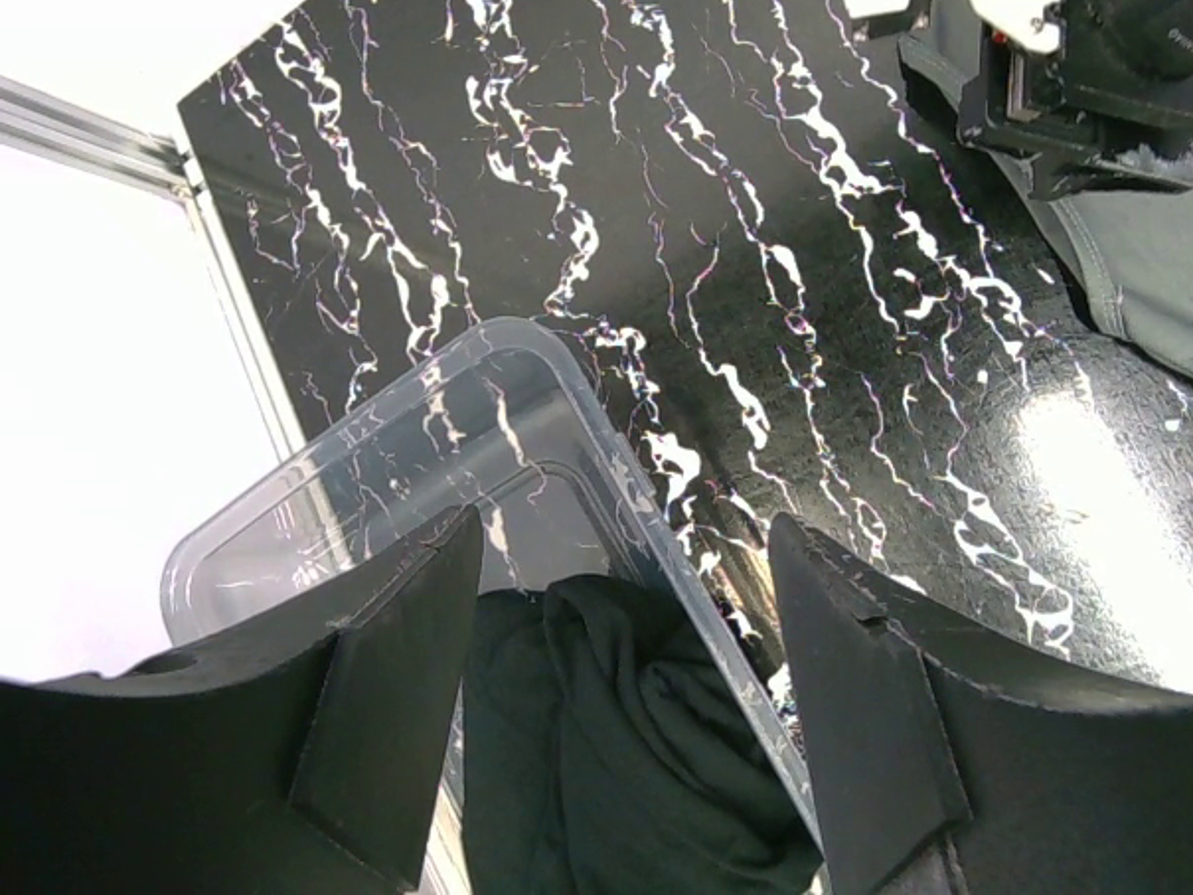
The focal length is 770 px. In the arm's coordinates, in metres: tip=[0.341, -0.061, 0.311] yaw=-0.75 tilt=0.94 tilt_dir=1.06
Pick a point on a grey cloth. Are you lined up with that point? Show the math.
Grey cloth: at (1170, 263)
Going straight down, the gripper lands at: (793, 483)
Offset right in the picture ≈ 0.184 m
Offset up in the picture ≈ 0.112 m
Picture right, in the arm's axes = (cos(yaw), sin(yaw)) = (cos(-0.75), sin(-0.75)) = (0.732, -0.682)
Picture up, in the arm's axes = (-sin(yaw), cos(yaw)) = (0.682, 0.732)
Move = offset right × picture right + offset up × picture up = 0.184 × (0.732, -0.682) + 0.112 × (0.682, 0.732) = (0.211, -0.044) m
Target = tip + move = (0.341, -0.061) + (0.211, -0.044) = (0.552, -0.105) m
Distance to move = √(0.211² + (-0.044)²) = 0.216 m
Lined up (within 0.02 m)? 0.216 ≥ 0.02, so no
